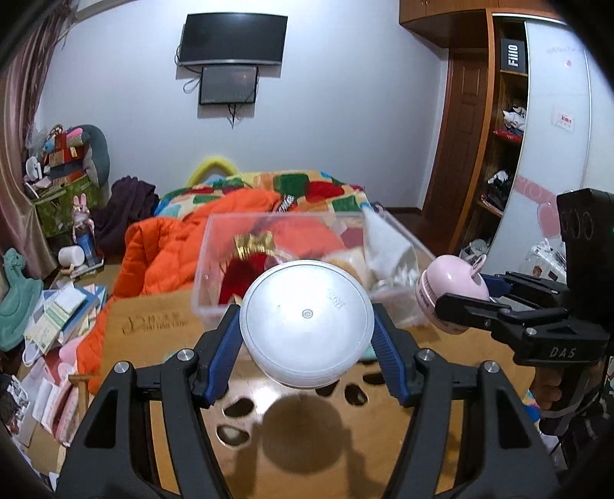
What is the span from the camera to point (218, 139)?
149.7 cm

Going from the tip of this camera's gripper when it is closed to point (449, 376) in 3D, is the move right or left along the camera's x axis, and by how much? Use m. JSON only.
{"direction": "right", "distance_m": 0.048}

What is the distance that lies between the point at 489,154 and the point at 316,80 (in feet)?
4.428

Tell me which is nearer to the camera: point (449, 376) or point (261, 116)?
point (449, 376)

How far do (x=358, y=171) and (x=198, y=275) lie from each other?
2.069 meters

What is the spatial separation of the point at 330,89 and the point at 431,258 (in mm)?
1806

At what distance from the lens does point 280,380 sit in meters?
0.093

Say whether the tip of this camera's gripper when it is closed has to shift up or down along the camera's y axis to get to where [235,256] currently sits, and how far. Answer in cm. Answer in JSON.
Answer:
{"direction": "up", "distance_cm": 2.6}

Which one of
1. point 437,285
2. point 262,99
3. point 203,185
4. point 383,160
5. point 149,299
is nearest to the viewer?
point 437,285

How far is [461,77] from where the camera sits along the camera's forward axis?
147.3 cm

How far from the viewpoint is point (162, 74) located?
106.4 centimetres

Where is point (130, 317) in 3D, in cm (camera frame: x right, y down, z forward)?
(-20.7, 8.1, 21.0)

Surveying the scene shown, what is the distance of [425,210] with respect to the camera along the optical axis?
95.52 inches

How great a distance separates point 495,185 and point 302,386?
173.7 centimetres

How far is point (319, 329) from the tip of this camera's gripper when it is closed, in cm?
2.9

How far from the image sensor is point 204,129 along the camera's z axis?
1416mm

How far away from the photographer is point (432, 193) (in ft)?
7.436

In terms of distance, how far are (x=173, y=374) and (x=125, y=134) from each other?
1886 mm

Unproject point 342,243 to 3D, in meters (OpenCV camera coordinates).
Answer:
(0.052, -0.007, 0.346)

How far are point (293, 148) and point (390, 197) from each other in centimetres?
118.3

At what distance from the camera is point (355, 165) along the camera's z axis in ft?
6.559

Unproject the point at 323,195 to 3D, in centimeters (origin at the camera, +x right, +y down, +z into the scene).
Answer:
(6.3, -20.6, 90.4)

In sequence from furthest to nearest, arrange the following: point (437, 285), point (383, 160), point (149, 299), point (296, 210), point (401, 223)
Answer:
point (401, 223), point (383, 160), point (296, 210), point (149, 299), point (437, 285)

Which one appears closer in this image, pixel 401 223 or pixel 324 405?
pixel 324 405

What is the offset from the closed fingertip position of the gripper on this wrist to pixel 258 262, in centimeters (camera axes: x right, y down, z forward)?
(-4.4, -2.2, 8.0)

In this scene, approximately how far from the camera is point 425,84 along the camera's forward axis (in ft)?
5.629

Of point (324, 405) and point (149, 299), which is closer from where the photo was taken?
point (324, 405)
